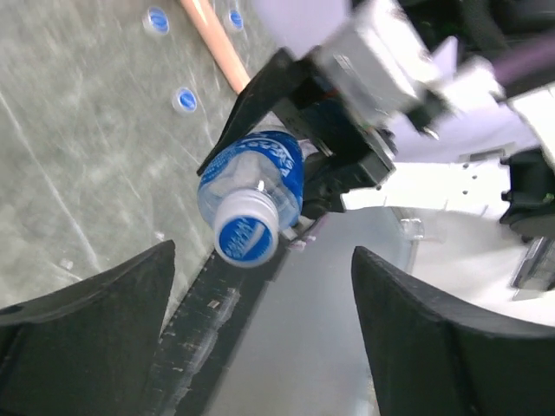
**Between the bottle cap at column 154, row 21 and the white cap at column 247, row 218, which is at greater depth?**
the bottle cap

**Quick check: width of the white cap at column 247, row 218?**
2.9 cm

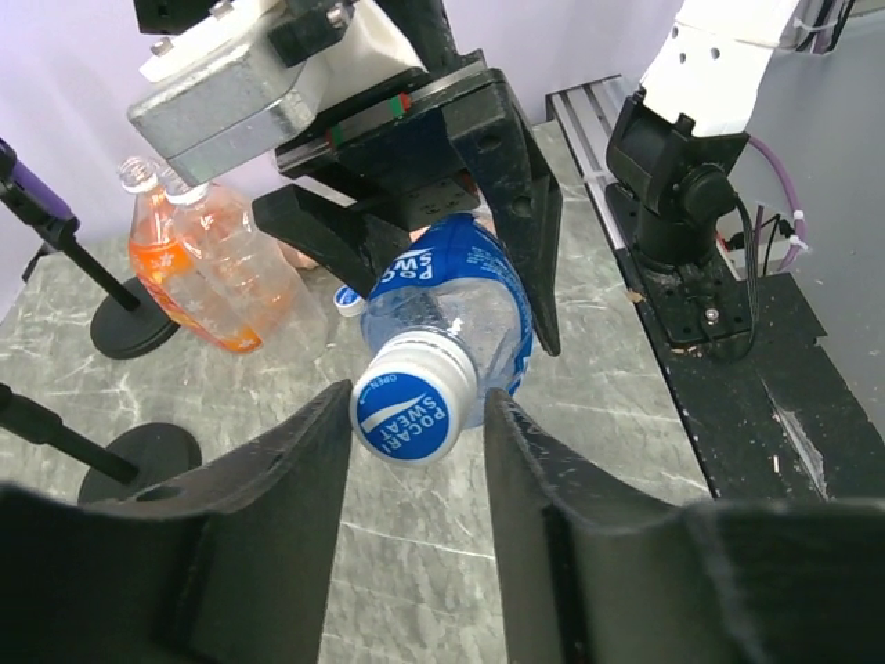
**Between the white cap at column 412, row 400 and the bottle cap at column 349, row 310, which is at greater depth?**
the bottle cap

